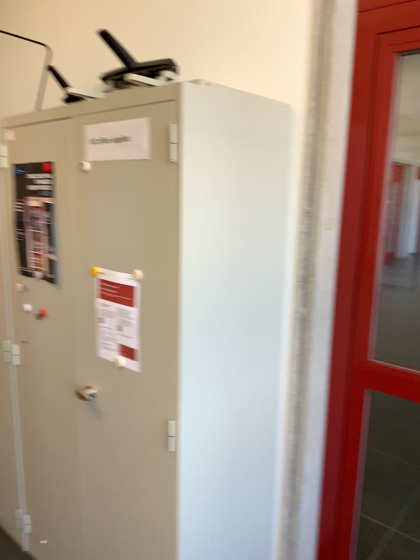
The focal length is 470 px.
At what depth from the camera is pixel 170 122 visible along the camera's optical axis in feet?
3.80

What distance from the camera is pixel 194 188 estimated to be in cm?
123

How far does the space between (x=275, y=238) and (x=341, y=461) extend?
813mm

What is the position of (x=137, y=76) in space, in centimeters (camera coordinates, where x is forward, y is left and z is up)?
(135, 21, 57)

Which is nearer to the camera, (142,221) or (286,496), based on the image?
(142,221)

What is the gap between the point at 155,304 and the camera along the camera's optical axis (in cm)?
127

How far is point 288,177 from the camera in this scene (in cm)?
153

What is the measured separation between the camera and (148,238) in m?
1.26

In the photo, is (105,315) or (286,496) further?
(286,496)

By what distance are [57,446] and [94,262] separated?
774mm

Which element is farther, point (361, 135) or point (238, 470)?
point (238, 470)

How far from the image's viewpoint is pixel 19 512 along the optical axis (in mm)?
2039

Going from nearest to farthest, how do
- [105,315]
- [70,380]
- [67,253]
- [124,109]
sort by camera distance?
[124,109] → [105,315] → [67,253] → [70,380]

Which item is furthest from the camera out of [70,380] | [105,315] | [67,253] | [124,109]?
[70,380]

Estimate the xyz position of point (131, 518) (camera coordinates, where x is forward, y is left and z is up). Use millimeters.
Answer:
(1474, 246, -773)

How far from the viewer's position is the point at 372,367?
1.51m

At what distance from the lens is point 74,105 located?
1417 mm

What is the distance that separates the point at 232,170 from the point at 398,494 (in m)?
2.21

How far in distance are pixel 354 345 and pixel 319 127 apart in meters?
0.72

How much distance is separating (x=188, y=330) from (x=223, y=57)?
100cm

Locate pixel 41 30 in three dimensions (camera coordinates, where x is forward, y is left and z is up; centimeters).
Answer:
(239, 86, 124)

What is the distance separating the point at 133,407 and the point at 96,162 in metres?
0.74

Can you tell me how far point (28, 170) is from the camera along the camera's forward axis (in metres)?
1.62
